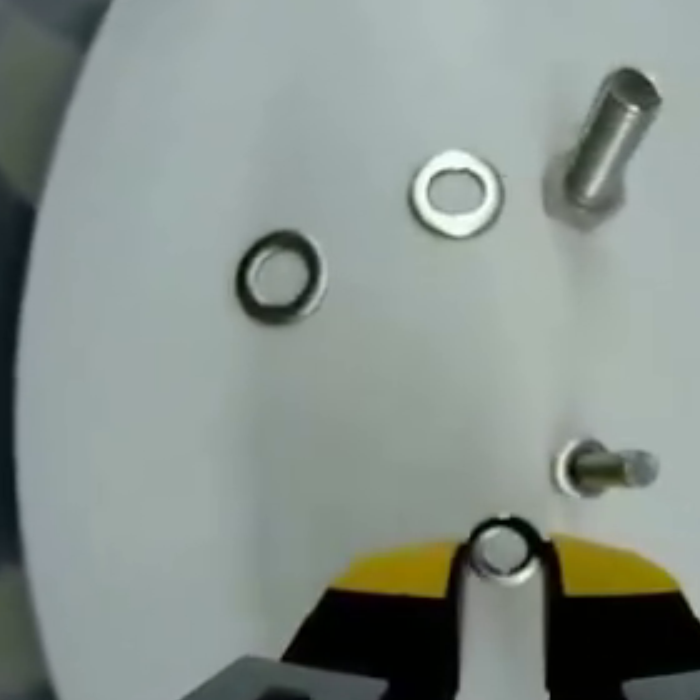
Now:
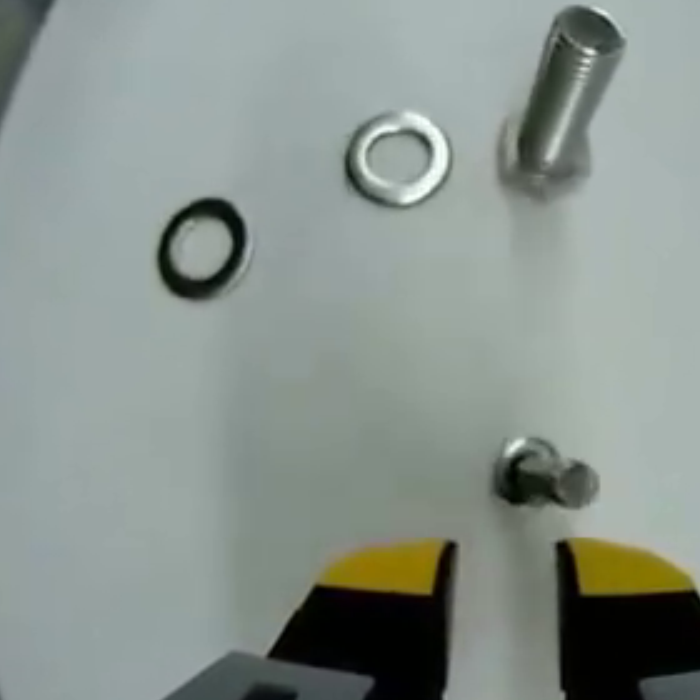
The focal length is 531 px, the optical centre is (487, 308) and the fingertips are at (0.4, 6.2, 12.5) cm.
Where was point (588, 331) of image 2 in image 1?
[630, 345]
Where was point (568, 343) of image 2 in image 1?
[613, 356]
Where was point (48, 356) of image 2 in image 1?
[122, 378]
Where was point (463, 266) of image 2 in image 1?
[518, 291]
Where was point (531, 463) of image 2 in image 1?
[589, 459]
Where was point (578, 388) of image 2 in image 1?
[623, 396]
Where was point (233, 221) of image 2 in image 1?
[308, 251]
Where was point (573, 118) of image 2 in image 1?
[614, 160]
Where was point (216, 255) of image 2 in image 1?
[293, 283]
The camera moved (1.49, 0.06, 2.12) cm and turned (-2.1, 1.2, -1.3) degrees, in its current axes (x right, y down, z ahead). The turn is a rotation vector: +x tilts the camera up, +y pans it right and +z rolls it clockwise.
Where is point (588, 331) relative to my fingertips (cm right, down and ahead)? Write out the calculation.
In image 1: (630, 345)
Lens distortion: too large to triangulate
Estimated depth ≈ 16.4 cm
Right of the camera = (x − centre x) × depth ÷ focal length = (588 − 487) × 16.4 ÷ 531 = 3.1 cm
Down from the camera = (y − centre y) × depth ÷ focal length = (331 − 308) × 16.4 ÷ 531 = 0.7 cm
From the fingertips = (right, down, depth) − fingertips = (3.1, 0.7, 16.4) − (0.4, 6.2, 12.5) = (2.7, -5.5, 3.9) cm
Between the fingers? no
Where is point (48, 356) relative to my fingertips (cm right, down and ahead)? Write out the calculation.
In image 1: (122, 378)
Lens distortion: too large to triangulate
Estimated depth ≈ 14.1 cm
Right of the camera ≈ -15.7 cm
Down from the camera ≈ 1.7 cm
From the fingertips = (right, down, depth) − fingertips = (-15.7, 1.7, 14.1) − (0.4, 6.2, 12.5) = (-16.1, -4.5, 1.6) cm
Between the fingers? no
